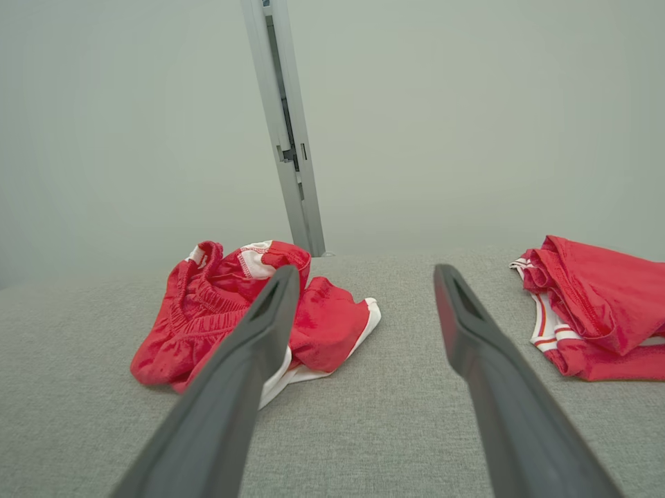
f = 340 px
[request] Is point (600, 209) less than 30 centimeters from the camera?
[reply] no
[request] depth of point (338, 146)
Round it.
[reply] around 73 centimeters
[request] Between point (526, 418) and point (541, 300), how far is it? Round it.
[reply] around 32 centimeters
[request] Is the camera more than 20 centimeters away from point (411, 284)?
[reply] yes
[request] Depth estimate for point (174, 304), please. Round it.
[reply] around 35 centimeters
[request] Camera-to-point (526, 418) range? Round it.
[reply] around 6 centimeters
